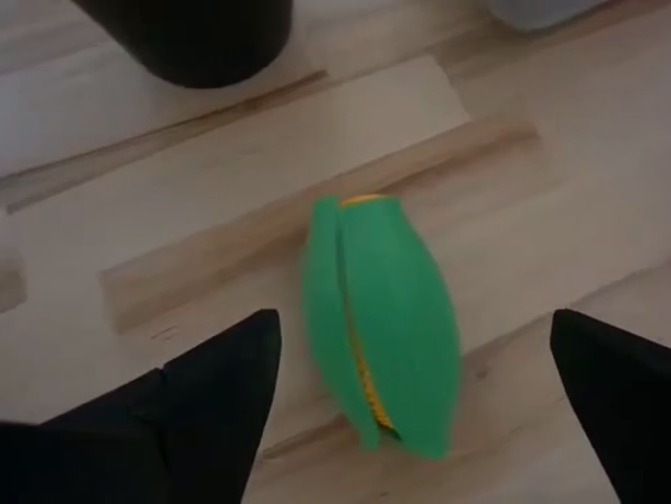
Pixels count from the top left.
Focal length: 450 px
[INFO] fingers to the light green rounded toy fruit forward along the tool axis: 29mm
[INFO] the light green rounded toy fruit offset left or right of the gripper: Left 9mm
